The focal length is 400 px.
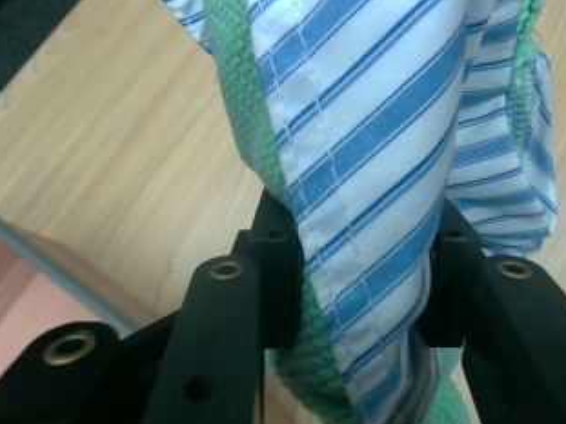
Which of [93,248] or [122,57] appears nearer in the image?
[93,248]

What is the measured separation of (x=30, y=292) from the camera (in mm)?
316

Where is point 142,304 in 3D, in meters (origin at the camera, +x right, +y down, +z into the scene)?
(-0.097, 0.065, 0.286)

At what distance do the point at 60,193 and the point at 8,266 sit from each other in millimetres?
66

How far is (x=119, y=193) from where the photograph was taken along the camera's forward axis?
326 millimetres

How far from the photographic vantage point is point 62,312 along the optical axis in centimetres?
30.6

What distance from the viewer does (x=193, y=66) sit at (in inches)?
13.67

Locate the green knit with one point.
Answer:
(239, 124)

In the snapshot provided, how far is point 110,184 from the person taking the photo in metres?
0.331

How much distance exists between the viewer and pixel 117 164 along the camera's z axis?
33.5 cm

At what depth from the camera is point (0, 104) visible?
0.385m

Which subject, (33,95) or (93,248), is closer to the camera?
(93,248)

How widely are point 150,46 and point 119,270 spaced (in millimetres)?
201

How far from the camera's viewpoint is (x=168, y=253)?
0.981 ft

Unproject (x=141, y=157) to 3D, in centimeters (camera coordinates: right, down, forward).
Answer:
(-11.3, -4.4, 33.1)

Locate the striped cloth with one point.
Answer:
[381, 179]

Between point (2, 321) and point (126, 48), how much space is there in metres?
0.246

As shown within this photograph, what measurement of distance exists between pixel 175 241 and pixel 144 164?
0.073 m

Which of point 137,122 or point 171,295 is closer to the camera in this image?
point 171,295
